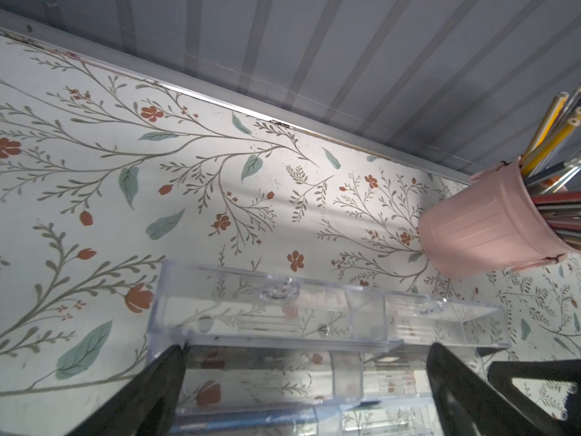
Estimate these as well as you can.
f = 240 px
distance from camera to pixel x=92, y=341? Around 150mm
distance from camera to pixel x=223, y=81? Around 286mm
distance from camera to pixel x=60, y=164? Around 180mm
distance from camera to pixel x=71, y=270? Around 160mm
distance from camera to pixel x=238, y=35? Around 244mm
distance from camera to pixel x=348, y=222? Around 258mm
